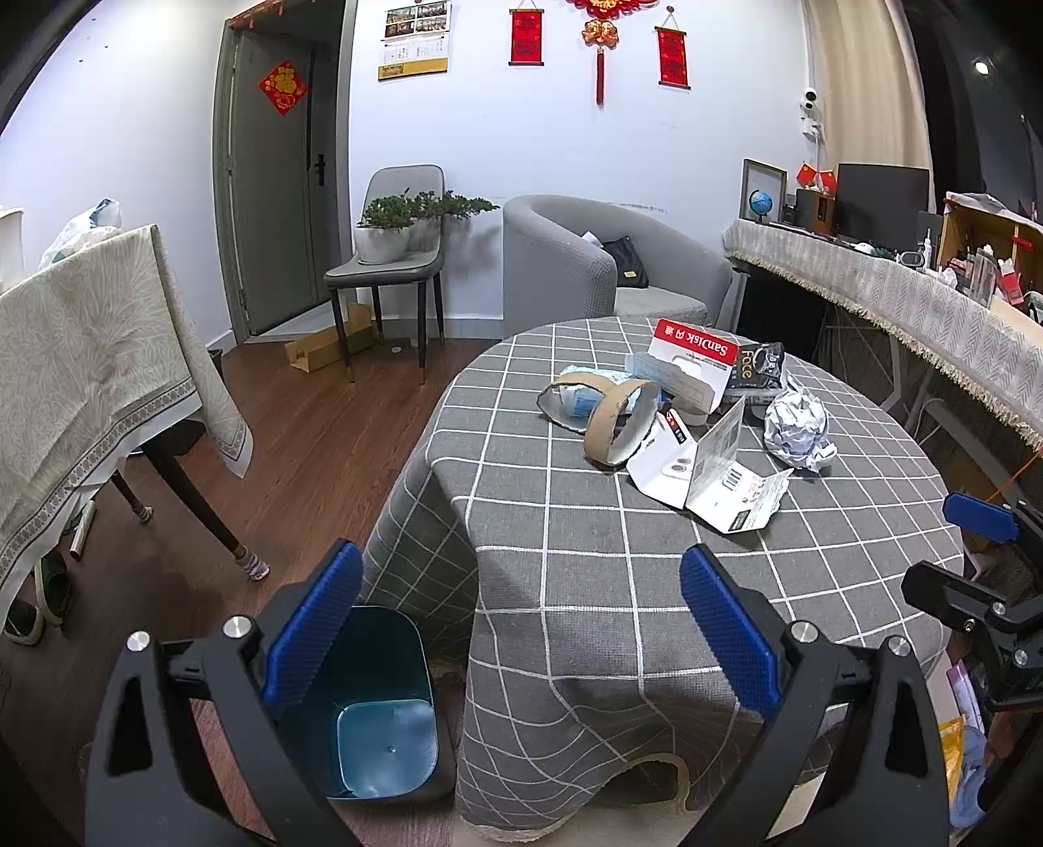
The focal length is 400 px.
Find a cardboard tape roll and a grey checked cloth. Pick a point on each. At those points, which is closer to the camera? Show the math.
Cardboard tape roll: at (610, 448), depth: about 24.7 cm
Grey checked cloth: at (530, 557), depth: about 18.2 cm
Depths: 18.2 < 24.7
Answer: grey checked cloth
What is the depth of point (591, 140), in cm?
132.1
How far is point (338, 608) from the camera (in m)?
0.085
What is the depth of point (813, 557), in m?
0.173
